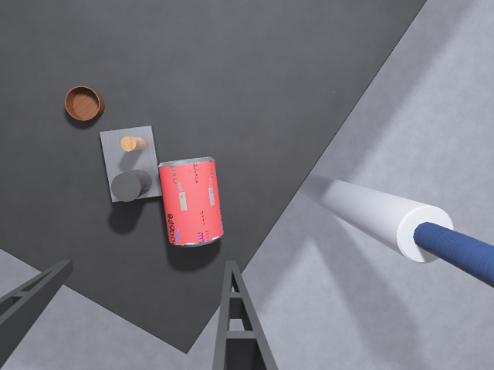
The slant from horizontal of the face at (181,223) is 22 degrees.
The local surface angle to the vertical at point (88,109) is 90 degrees.
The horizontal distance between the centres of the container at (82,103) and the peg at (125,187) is 12.6 cm.
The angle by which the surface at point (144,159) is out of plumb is 90 degrees.
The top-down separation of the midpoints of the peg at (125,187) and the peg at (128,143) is 5.2 cm.
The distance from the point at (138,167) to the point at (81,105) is 11.6 cm.
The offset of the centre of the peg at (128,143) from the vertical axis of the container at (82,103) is 8.8 cm.
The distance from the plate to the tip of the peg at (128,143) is 5.1 cm.
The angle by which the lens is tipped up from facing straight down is 8 degrees.
